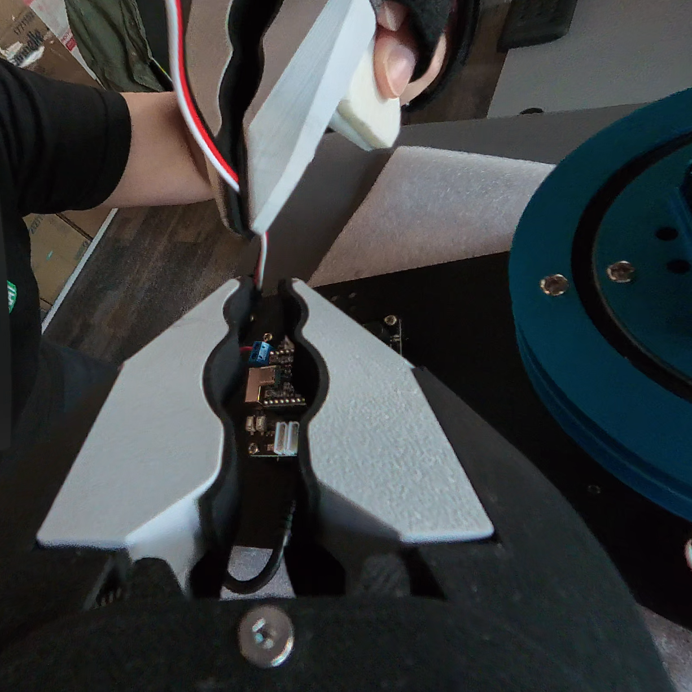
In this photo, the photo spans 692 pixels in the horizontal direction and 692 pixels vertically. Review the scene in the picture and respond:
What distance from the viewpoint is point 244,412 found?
0.226 m

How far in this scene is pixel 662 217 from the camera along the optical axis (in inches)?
5.13

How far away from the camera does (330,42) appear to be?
0.109 m

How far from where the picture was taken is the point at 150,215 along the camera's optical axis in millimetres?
2196

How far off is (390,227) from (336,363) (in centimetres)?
17.6

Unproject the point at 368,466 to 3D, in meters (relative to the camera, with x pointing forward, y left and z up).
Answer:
(0.077, -0.003, -0.019)

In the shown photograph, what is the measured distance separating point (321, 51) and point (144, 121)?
32.4cm

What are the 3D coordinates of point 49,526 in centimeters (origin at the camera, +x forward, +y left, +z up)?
(6.1, 4.3, -2.6)

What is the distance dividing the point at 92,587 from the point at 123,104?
0.409 meters

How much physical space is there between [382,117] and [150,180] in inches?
12.09

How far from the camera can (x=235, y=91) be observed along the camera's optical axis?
12.3cm

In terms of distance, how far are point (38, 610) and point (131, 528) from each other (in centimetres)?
1.4

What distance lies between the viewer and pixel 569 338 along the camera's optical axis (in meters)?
0.125

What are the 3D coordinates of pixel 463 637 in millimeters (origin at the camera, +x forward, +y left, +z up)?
(55, -12, -32)

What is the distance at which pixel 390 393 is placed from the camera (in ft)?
0.302

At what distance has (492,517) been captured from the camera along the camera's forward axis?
2.85 inches

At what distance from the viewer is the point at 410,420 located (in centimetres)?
8.7
